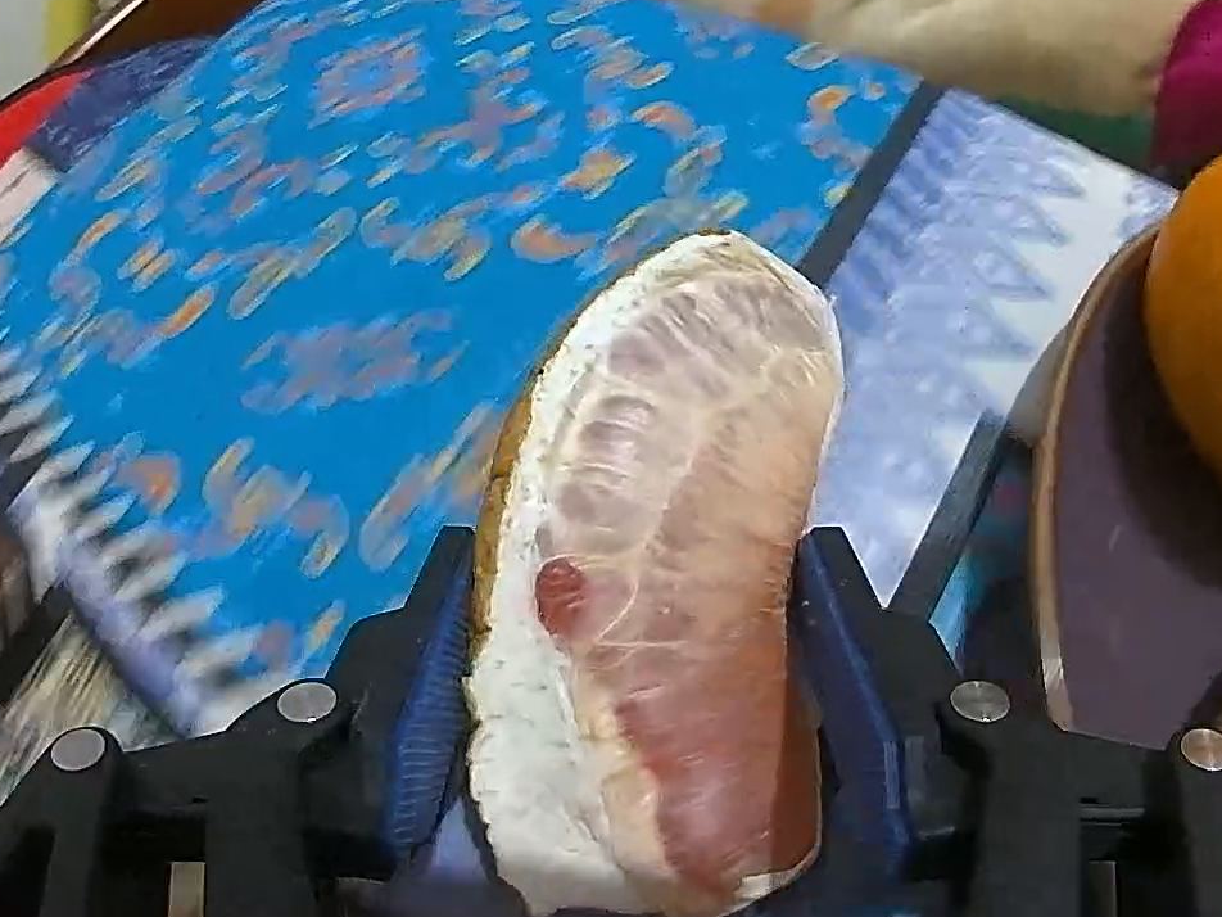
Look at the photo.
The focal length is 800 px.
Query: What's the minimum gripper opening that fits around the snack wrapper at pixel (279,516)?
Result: Not in view
Query: Is a peeled pomelo wedge in the frame? Return a boolean.
Result: True
